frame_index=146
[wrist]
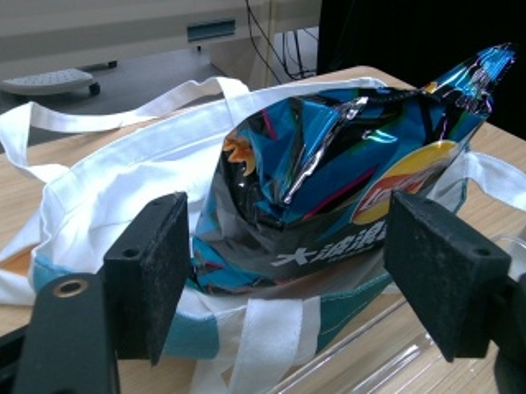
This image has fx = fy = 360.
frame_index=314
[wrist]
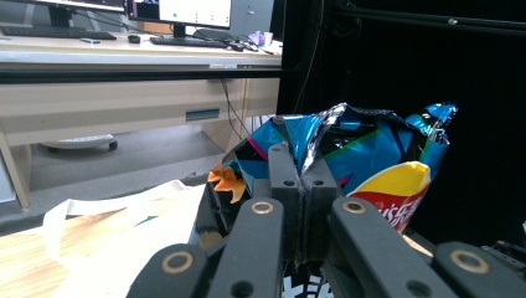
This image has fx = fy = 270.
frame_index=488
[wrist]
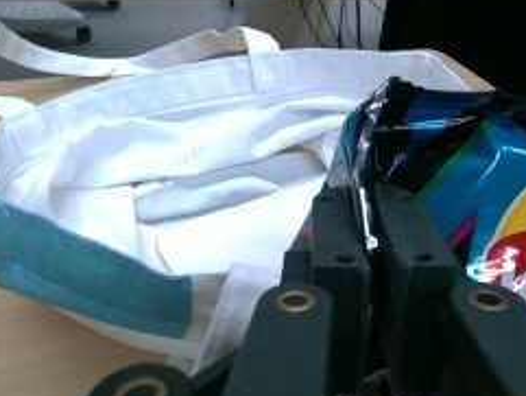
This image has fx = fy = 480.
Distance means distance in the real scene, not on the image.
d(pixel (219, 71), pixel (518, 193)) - 280 mm
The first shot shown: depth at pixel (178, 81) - 1900 mm
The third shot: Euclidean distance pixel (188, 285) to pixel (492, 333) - 121 mm
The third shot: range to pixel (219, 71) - 357 mm
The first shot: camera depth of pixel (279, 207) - 150 mm
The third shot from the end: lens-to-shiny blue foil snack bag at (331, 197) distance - 147 mm
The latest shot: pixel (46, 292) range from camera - 183 mm
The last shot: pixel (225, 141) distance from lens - 356 mm
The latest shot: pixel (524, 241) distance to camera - 111 mm
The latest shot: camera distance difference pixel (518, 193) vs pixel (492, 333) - 49 mm
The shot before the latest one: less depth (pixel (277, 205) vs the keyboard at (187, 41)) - pixel (277, 205)
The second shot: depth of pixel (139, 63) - 1233 mm
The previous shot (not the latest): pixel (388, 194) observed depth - 121 mm
